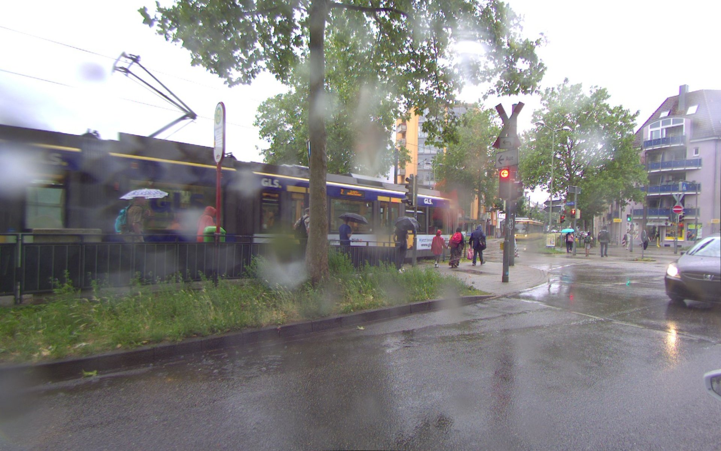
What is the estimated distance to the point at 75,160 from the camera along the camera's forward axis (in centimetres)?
789

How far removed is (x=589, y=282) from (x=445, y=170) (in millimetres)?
45998

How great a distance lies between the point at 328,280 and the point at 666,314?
7126mm

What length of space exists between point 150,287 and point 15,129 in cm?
465

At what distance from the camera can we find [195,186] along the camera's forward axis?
9.50 metres

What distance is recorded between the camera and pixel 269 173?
36.5ft

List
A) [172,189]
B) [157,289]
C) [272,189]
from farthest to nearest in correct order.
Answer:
1. [272,189]
2. [172,189]
3. [157,289]

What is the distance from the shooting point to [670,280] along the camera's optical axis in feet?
25.3

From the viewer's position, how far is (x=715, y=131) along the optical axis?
41.3 meters

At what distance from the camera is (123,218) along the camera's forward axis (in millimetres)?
6869

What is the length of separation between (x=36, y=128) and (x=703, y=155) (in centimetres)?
5721

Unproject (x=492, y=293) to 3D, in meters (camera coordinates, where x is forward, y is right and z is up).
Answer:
(8.35, 2.91, -1.42)

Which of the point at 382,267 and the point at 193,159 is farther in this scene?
the point at 193,159

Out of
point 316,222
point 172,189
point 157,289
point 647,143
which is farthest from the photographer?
point 647,143

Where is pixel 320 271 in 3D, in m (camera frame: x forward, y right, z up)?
(6.89, -0.80, -0.78)

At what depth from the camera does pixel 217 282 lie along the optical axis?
6922 mm

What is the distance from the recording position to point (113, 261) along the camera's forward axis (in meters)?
6.15

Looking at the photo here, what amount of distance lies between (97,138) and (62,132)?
0.89 m

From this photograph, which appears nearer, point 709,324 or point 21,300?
point 21,300

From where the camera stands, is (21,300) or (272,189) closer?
(21,300)

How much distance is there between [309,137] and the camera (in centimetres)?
716

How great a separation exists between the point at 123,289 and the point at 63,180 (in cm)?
345

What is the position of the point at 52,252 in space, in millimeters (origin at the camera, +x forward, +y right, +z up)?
(5642, -4749, -356)
